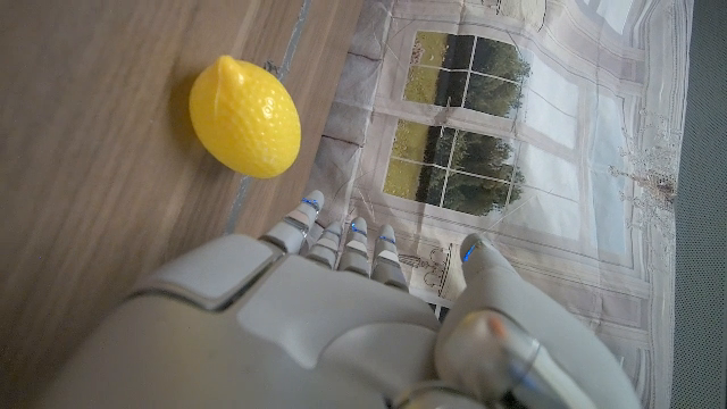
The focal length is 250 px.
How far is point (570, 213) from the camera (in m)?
0.509
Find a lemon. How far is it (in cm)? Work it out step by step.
Pixel: (245, 116)
Endpoints: (211, 154), (281, 83)
Size in the image = sqrt((281 - 211)**2 + (154 - 83)**2) = 100 px
True size ~ 5.5 cm
Depth = focal length * true size / size in the image = 250 * 5.5 / 100 = 13.8 cm
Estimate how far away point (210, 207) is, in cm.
19.2
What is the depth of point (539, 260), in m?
0.497
